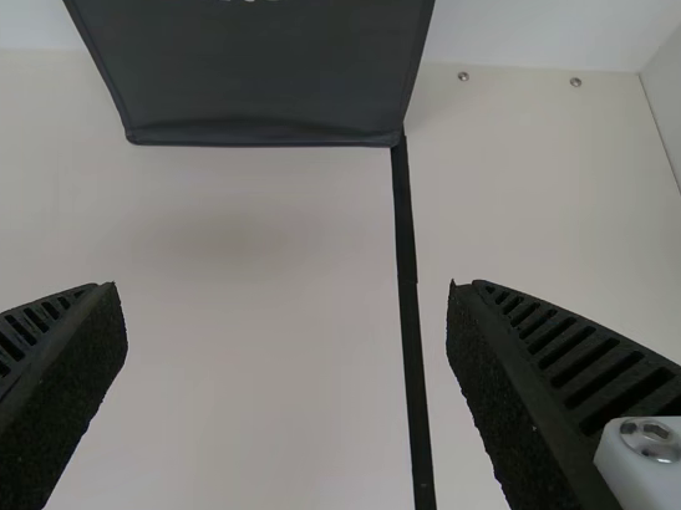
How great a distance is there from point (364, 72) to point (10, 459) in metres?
0.433

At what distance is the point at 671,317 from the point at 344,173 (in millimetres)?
355

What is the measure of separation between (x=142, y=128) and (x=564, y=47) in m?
0.496

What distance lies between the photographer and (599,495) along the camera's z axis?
61 millimetres

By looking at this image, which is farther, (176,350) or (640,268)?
(640,268)

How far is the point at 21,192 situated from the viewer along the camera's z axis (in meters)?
0.484

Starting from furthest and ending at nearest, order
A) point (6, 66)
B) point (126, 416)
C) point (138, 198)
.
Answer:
point (6, 66) > point (138, 198) > point (126, 416)

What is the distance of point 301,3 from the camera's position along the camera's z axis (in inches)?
14.64

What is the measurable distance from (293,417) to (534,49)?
50.6cm

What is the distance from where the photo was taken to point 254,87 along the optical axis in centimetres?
45.3

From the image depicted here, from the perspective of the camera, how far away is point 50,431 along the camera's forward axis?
8.0 centimetres

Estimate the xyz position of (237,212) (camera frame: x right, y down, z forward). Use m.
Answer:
(-0.105, -0.043, 0.494)

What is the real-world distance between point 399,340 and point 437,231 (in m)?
0.123

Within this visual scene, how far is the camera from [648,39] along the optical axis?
1.922 feet

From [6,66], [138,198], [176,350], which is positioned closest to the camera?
[176,350]

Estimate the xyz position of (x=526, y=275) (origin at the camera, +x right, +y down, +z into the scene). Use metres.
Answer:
(0.183, 0.020, 0.491)

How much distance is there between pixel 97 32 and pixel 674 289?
1.925ft

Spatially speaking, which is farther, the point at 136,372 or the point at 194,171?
the point at 194,171

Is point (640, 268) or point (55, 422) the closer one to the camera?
point (55, 422)

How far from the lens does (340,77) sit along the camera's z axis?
0.450m

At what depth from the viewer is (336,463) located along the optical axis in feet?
1.309

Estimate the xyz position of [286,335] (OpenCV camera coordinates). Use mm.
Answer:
(-49, 73, 443)

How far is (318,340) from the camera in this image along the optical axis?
0.443 m
